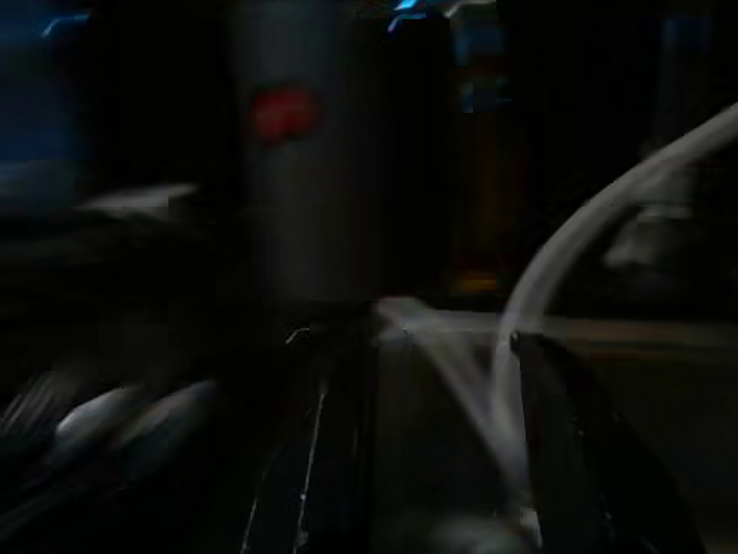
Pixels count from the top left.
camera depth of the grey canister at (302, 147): 18.2 inches
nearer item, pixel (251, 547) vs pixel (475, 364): pixel (251, 547)
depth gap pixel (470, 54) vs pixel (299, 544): 16.0 inches
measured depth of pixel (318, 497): 2.7 inches
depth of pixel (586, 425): 3.1 inches
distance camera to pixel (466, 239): 20.7 inches
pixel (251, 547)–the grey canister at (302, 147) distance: 16.7 inches
